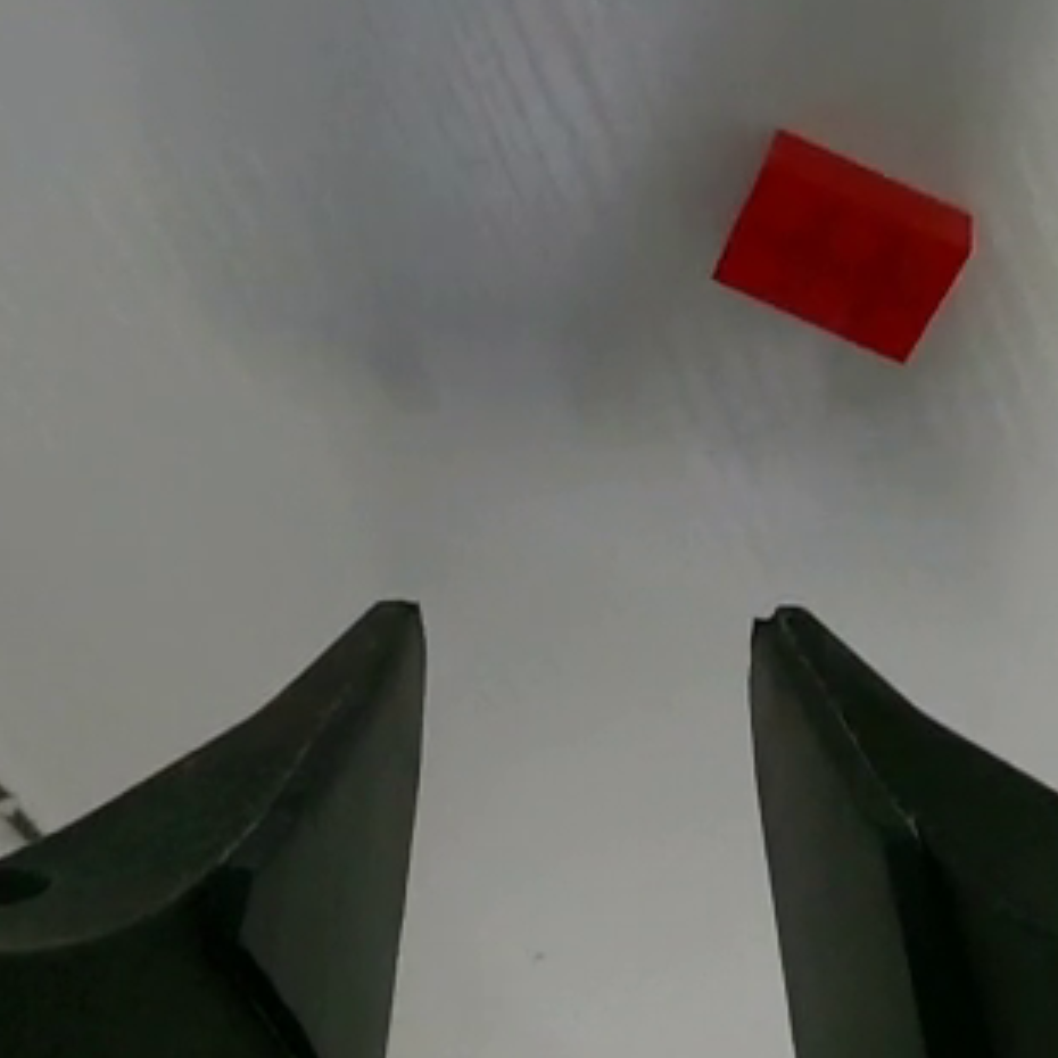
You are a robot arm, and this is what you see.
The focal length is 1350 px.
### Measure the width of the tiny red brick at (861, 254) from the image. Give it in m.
0.024m

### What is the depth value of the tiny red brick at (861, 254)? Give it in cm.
14.5cm

